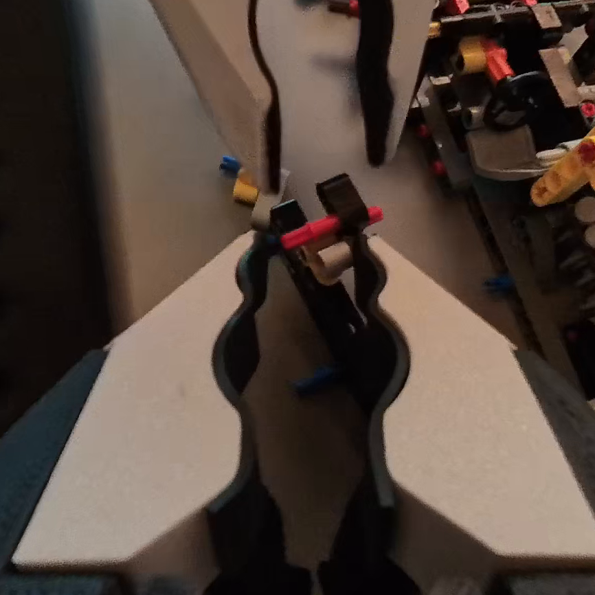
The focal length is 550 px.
For this image, determine the depth of the tabletop at x=159, y=66. -> About 20.7 centimeters
From the camera's point of view, which is nearer: the surface at x=315, y=314 or the surface at x=482, y=81? -> The surface at x=315, y=314
Please report the distance between the lens and the small black sub-assembly at x=319, y=266. -> About 14.6 centimeters
Estimate depth: the surface at x=333, y=591. -> About 15.5 centimeters
Can you tell how much farther the camera is from the surface at x=4, y=236 than from the surface at x=249, y=497? -> About 8.3 centimeters
Who is nearer to the camera, the surface at x=442, y=104 or the surface at x=42, y=192? -> The surface at x=42, y=192
